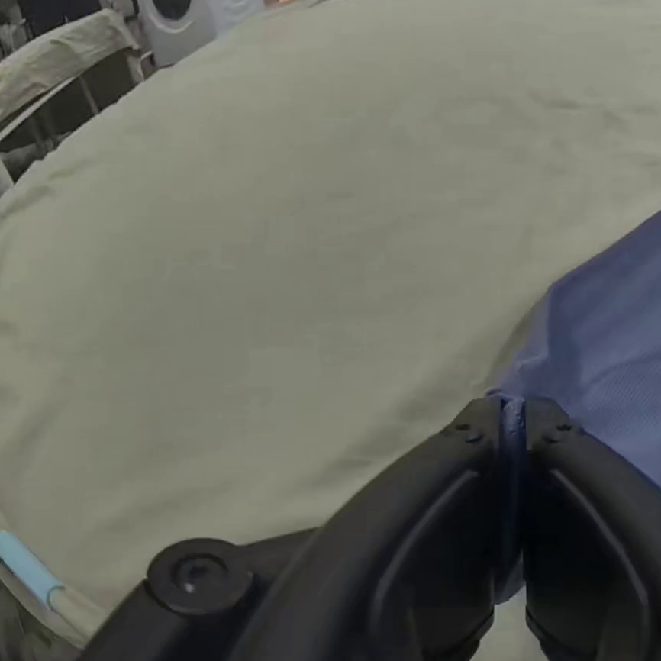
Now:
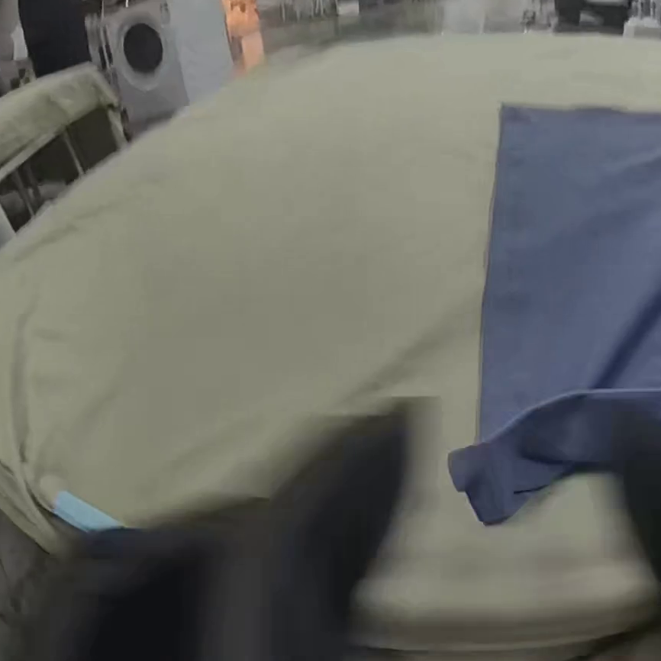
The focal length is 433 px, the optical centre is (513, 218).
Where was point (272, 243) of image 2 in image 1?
[244, 215]
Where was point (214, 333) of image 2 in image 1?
[155, 340]
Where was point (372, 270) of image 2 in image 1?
[360, 264]
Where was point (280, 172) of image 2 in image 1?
[274, 122]
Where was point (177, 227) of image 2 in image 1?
[147, 188]
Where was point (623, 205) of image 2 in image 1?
out of view
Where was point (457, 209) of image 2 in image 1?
[484, 180]
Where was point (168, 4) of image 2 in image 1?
out of view
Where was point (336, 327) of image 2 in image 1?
[301, 349]
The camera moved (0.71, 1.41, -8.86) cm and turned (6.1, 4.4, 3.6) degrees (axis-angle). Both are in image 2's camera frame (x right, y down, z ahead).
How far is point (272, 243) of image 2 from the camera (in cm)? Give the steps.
In image 1: (244, 215)
Lens distortion: too large to triangulate
Depth ≈ 31.1 cm
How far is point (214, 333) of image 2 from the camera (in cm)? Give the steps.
In image 1: (155, 340)
Lens distortion: too large to triangulate
Depth ≈ 22.6 cm
